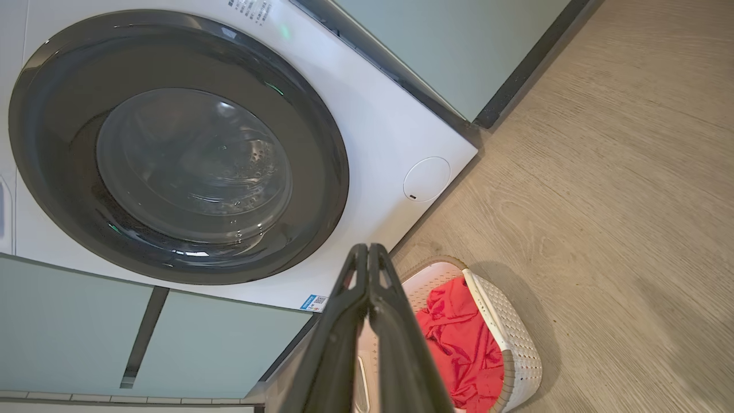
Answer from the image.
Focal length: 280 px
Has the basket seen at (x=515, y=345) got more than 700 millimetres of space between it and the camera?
No.
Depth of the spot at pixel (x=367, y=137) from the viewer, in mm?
524
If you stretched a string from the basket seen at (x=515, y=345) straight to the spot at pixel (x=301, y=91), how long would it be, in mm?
440
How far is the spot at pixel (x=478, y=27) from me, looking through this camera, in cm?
48.0
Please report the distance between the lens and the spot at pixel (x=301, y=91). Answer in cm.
41.0
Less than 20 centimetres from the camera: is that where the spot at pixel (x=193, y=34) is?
No.
